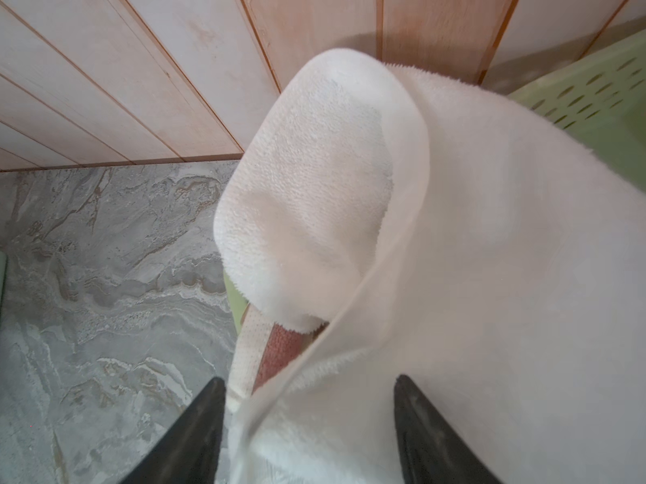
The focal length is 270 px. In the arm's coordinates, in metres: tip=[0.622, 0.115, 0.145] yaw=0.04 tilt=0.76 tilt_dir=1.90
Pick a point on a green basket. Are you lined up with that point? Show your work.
Green basket: at (630, 99)
Where the gripper would land if lowered straight down: (349, 348)
Gap right in the image ≈ 0.185 m
Gap up in the image ≈ 0.145 m
Image right, in the arm's axes = (cos(yaw), sin(yaw)) = (cos(0.04), sin(0.04)) = (0.999, 0.040)
Image up, in the arm's axes = (-sin(yaw), cos(yaw)) = (-0.040, 0.999)
Move = gap right × image right + gap up × image up = 0.185 × (0.999, 0.040) + 0.145 × (-0.040, 0.999) = (0.179, 0.152) m
Goal = tip + move = (0.622, 0.115) + (0.179, 0.152) = (0.801, 0.267) m
Distance to move = √(0.179² + 0.152²) = 0.235 m
Lined up (within 0.02 m)? 0.235 ≥ 0.02, so no
